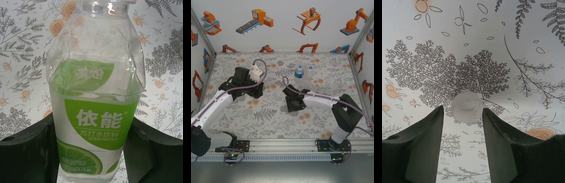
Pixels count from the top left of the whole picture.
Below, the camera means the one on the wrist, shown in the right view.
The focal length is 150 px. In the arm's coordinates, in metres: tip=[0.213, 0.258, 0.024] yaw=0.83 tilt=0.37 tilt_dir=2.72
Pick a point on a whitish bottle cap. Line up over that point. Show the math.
Whitish bottle cap: pixel (466, 107)
Where the gripper would land: (463, 106)
Offset right in the image: about 0.003 m
Offset up in the image: about 0.000 m
Image right, in the arm's axes = (cos(yaw), sin(yaw)) = (cos(0.83), sin(0.83)) = (0.675, 0.738)
Image up, in the arm's axes = (-sin(yaw), cos(yaw)) = (-0.738, 0.675)
Move = offset right * image right + offset up * image up = 0.003 * (0.675, 0.738) + 0.000 * (-0.738, 0.675) = (0.002, 0.002) m
Target = tip + move = (0.213, 0.258) + (0.002, 0.002) = (0.215, 0.260) m
Length of the move = sqrt(0.002^2 + 0.002^2) = 0.003 m
Lined up before the move (within 0.02 m)? 0.003 < 0.02, so yes
